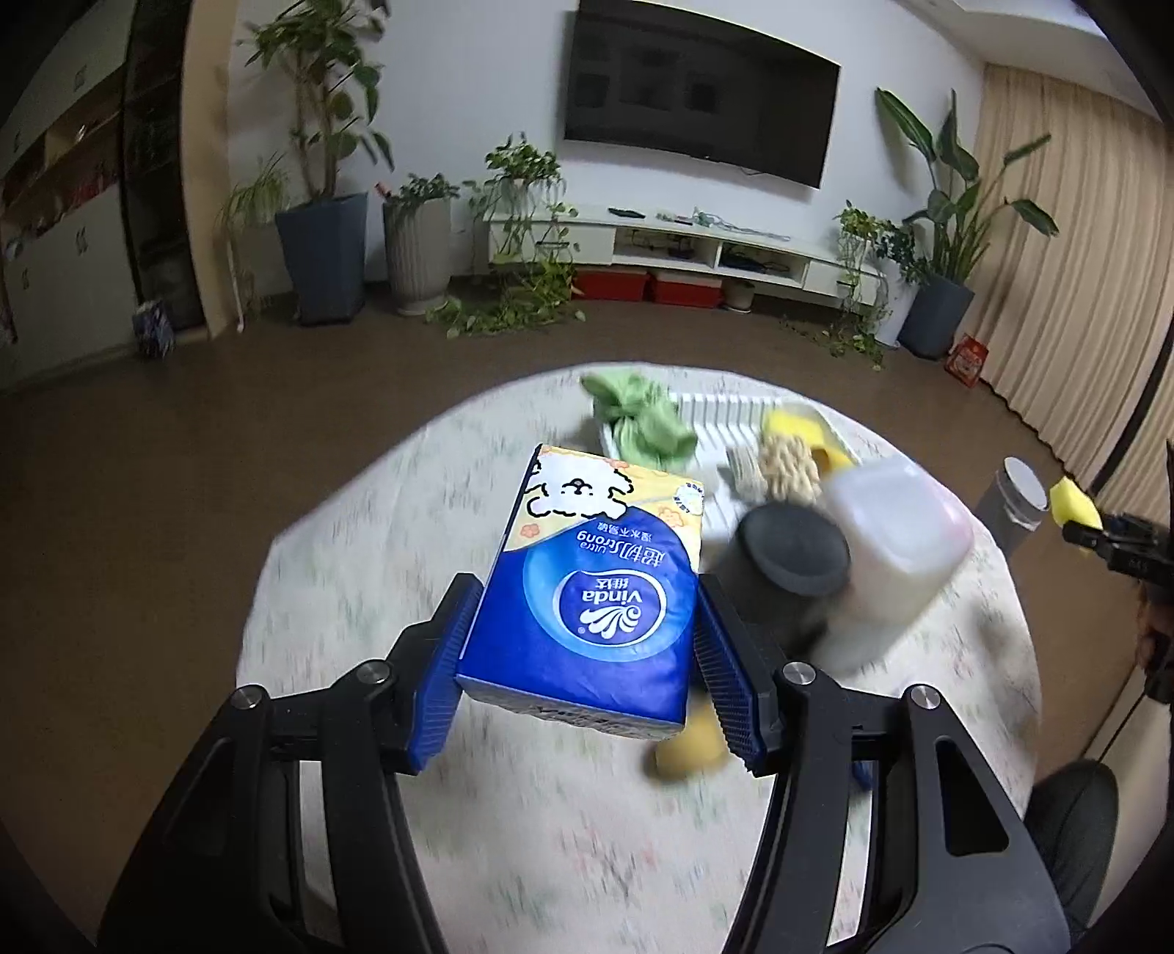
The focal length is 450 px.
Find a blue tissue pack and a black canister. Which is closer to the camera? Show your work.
Blue tissue pack: at (580, 634), depth ≈ 9.4 cm
Black canister: at (784, 564), depth ≈ 19.8 cm
Comparison: 9.4 < 19.8
Closer to the camera: blue tissue pack
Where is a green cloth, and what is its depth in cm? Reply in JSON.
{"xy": [650, 432], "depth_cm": 39.9}
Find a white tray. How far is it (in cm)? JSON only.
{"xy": [727, 422], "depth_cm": 48.4}
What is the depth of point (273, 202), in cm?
133.7
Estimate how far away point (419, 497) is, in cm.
36.0
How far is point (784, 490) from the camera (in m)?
0.390
